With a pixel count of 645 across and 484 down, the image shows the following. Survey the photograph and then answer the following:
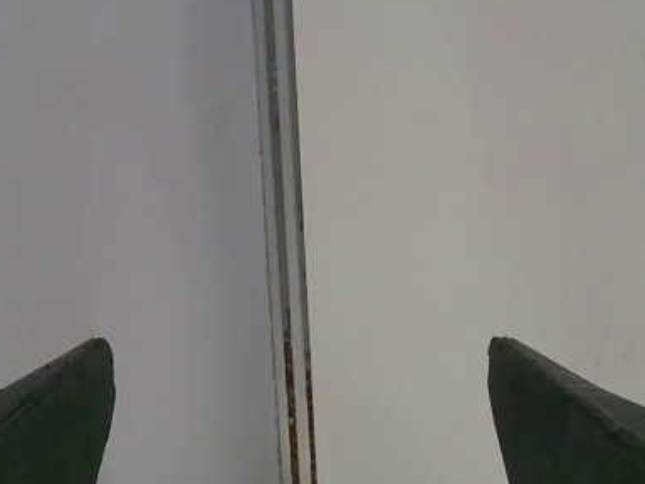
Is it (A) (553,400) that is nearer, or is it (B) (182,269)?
(A) (553,400)

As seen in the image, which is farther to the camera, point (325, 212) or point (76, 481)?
point (325, 212)

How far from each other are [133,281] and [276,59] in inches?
7.70

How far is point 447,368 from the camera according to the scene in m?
0.429

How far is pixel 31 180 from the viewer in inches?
14.21

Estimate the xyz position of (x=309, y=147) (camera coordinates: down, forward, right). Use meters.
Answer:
(-0.066, 0.463, -0.009)

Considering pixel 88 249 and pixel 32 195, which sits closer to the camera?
pixel 32 195

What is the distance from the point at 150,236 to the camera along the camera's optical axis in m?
0.436

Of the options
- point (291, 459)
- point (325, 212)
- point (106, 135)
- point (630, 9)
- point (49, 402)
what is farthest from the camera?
point (291, 459)

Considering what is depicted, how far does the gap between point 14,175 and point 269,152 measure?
0.220m

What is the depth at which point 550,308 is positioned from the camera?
39.1 cm

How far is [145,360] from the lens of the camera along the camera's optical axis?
43.5cm

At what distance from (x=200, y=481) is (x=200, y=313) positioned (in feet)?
0.420

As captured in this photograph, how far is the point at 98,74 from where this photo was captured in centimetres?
39.8

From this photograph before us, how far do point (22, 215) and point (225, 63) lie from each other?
8.13 inches

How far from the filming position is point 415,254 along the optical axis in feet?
1.415

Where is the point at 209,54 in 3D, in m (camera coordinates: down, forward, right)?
(-0.136, 0.481, -0.083)

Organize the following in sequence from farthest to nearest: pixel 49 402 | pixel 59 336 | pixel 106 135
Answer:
pixel 106 135, pixel 59 336, pixel 49 402

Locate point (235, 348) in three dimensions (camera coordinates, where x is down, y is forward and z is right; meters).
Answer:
(0.085, 0.515, -0.069)

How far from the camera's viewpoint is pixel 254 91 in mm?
527

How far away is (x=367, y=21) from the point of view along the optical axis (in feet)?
1.413

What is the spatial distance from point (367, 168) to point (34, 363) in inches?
9.43

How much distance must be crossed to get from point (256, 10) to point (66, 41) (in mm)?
180
